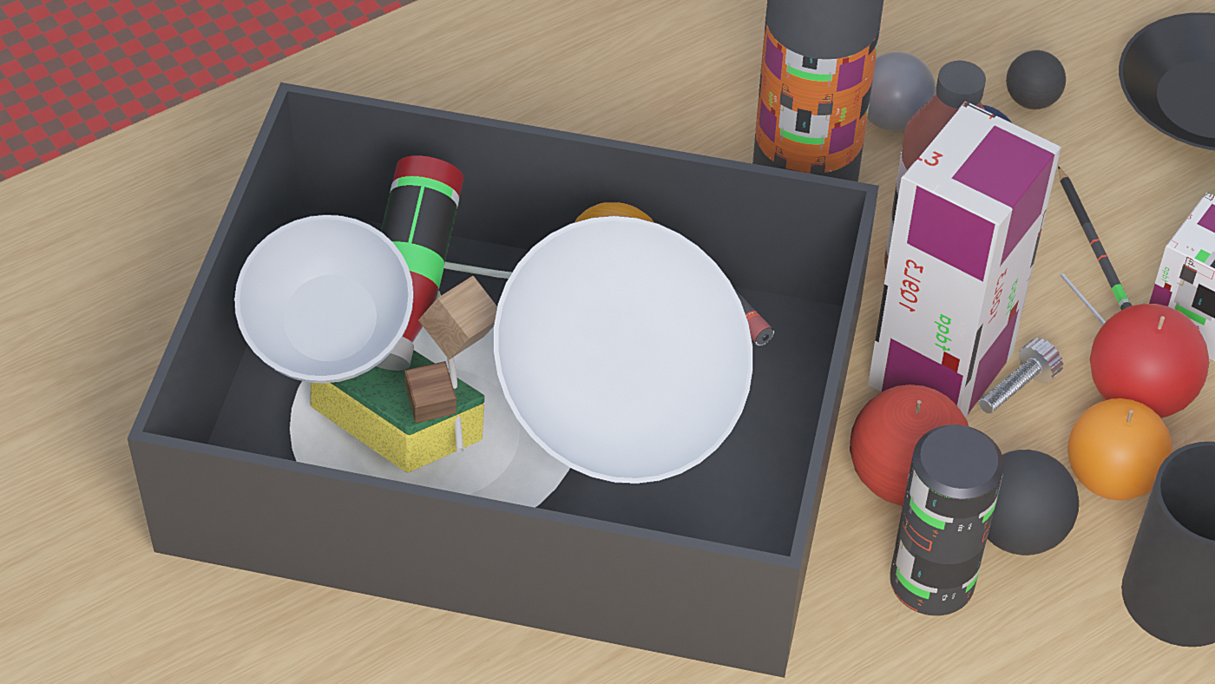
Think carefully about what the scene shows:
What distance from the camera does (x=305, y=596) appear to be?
1.497m

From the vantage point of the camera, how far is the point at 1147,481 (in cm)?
151.7

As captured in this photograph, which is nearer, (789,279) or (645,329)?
(645,329)

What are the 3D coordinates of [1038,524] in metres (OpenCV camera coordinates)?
(0.263, 0.111, 1.479)

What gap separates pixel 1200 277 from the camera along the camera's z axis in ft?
5.176

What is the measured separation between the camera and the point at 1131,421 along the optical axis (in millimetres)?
1516

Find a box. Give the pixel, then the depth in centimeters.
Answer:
(962, 256), 146.2 centimeters

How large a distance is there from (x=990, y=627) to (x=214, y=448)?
0.484 metres

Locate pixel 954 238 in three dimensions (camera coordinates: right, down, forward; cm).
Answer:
(20.8, -6.2, 145.5)

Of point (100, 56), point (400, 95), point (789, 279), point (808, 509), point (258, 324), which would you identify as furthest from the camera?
point (100, 56)

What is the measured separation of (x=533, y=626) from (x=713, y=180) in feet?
1.033

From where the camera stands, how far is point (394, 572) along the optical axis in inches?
57.94

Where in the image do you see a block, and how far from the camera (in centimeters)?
(430,391), 146.9 centimeters

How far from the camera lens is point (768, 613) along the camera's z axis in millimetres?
1415

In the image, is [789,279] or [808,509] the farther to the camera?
[789,279]

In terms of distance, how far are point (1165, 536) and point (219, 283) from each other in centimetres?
60.0

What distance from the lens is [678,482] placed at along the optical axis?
1.552 meters

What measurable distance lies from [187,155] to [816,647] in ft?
1.924

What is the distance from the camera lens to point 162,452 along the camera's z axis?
142.5cm
